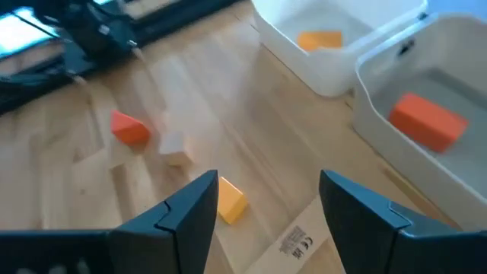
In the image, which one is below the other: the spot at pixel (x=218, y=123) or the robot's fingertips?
the robot's fingertips

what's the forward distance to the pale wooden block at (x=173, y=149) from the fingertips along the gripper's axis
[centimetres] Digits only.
16.1

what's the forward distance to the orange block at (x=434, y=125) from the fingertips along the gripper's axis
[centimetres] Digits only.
13.6

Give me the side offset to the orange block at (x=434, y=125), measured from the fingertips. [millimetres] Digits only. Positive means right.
173

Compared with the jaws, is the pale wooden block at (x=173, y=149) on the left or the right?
left

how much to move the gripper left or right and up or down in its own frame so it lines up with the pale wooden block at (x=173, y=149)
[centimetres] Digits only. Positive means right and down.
-9.6, 5.5

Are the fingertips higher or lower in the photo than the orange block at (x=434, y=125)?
lower

